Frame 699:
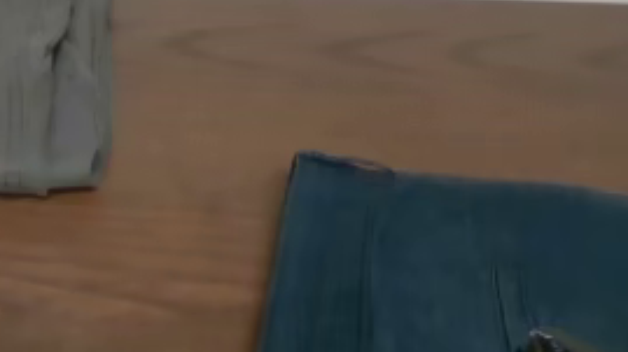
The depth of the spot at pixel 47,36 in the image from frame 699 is 413 millimetres.
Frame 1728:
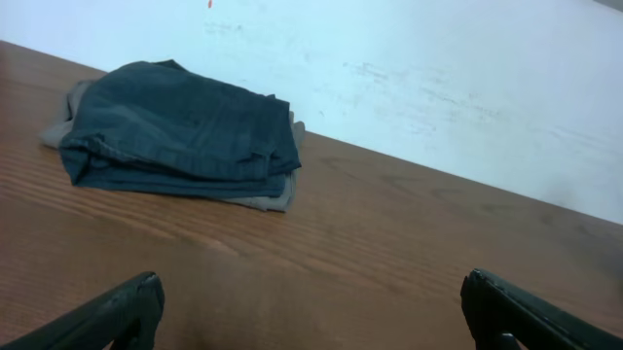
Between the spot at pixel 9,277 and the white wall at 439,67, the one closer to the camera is the spot at pixel 9,277.
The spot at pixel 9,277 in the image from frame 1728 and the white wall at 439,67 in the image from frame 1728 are 597 millimetres apart.
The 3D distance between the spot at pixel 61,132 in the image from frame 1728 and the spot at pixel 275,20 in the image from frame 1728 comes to 342 millimetres.
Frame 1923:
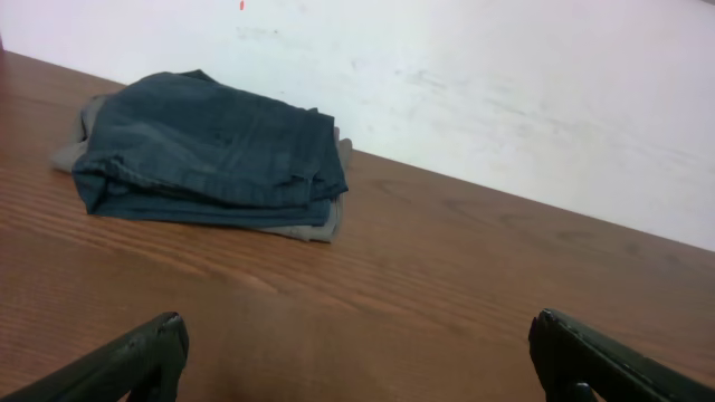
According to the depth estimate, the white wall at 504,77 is 540 millimetres from the camera.
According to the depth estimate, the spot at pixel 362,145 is 604 millimetres from the camera.
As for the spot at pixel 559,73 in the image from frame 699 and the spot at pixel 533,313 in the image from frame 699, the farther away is the spot at pixel 559,73 in the image from frame 699.
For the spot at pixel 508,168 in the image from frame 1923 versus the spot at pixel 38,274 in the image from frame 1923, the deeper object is the spot at pixel 508,168 in the image from frame 1923.
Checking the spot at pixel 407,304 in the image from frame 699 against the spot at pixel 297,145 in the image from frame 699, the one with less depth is the spot at pixel 407,304 in the image from frame 699.
